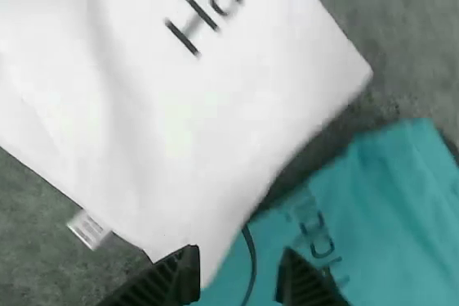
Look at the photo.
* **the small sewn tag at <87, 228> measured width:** 1.2 centimetres
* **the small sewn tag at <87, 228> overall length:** 1.7 centimetres
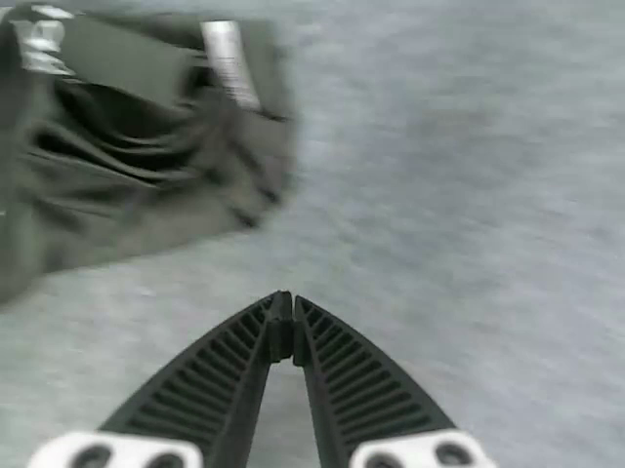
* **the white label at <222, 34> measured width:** 1.5 centimetres
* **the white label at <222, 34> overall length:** 4.4 centimetres
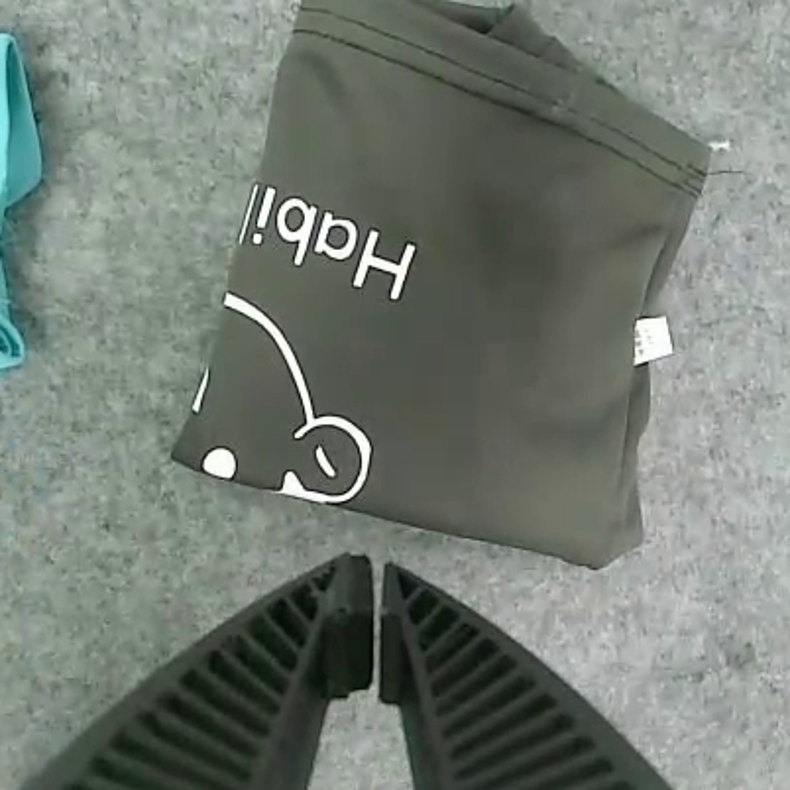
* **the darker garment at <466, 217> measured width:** 14.1 centimetres
